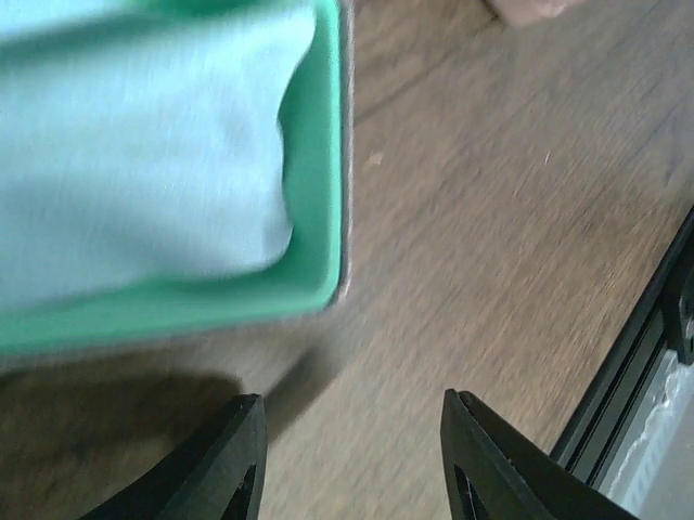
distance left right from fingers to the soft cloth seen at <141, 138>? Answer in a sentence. The horizontal offset in the image from the tool tip to the soft cloth seen at <141, 138> is 0.035 meters left.
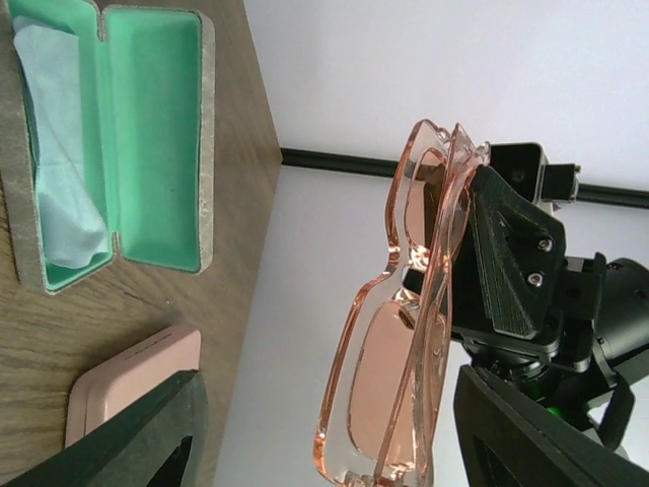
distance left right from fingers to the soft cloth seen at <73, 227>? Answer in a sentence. The horizontal offset in the image from the tool tip to the soft cloth seen at <73, 227> is 0.149 meters left.
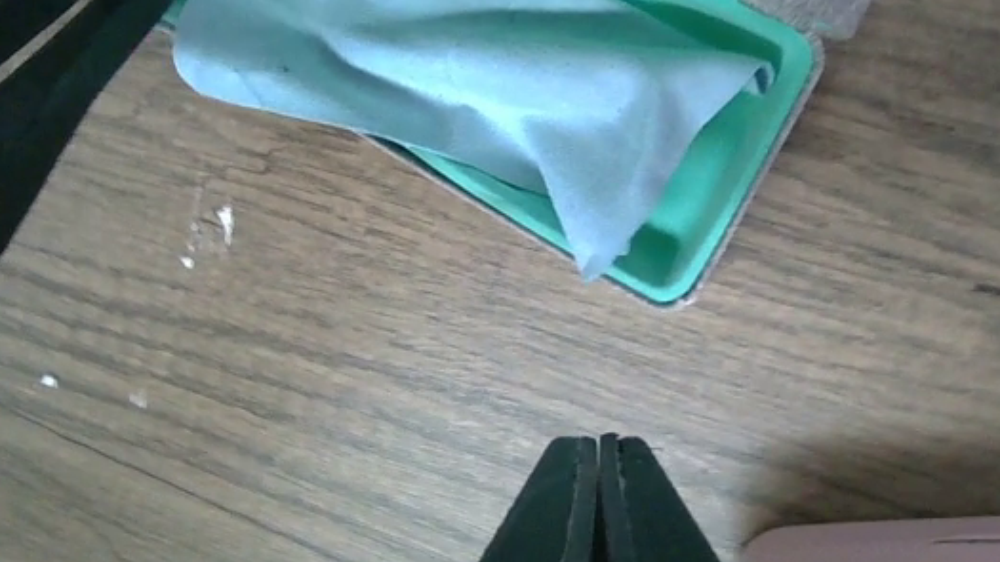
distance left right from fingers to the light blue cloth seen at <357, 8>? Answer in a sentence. The horizontal offset in the image from the tool tip to the light blue cloth seen at <357, 8> is 0.058 meters left.
